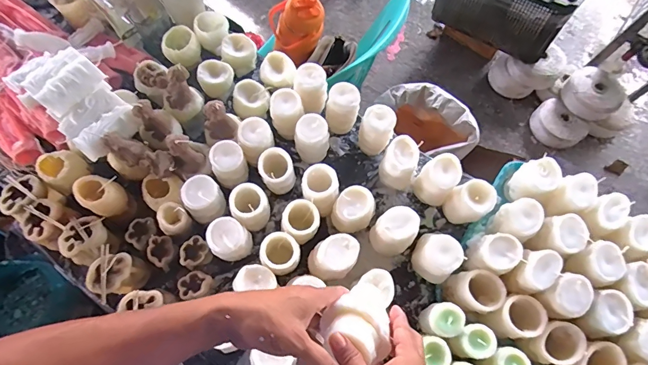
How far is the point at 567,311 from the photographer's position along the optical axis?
1.941ft

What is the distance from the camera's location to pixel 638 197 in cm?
148.6

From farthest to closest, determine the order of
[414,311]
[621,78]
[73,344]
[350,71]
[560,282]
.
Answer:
[621,78] → [350,71] → [414,311] → [560,282] → [73,344]

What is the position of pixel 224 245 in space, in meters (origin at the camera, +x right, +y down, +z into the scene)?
(-0.159, 0.101, 0.599)

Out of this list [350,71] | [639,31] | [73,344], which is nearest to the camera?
[73,344]

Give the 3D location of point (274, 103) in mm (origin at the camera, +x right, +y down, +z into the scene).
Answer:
(-89, -145, 687)

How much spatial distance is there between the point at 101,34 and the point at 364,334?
79.2 cm

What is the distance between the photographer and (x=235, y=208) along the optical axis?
0.62 metres

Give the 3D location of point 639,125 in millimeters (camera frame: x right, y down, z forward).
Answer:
(1342, -240, 1601)

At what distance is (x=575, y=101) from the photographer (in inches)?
57.85

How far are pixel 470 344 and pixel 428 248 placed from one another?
152 mm

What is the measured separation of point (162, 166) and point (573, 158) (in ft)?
5.11

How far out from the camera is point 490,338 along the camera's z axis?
0.56m

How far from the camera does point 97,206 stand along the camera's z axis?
618 millimetres

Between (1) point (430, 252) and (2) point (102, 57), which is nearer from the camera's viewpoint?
(1) point (430, 252)

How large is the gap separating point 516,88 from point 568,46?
49.8cm

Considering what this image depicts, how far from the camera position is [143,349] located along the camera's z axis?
1.119 feet

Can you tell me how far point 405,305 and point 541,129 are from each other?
118.4cm

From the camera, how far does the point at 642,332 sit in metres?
0.57

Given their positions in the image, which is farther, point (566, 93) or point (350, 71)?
point (566, 93)

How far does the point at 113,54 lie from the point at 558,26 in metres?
1.41

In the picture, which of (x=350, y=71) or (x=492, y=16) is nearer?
(x=350, y=71)

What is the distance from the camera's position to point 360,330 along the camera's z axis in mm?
413
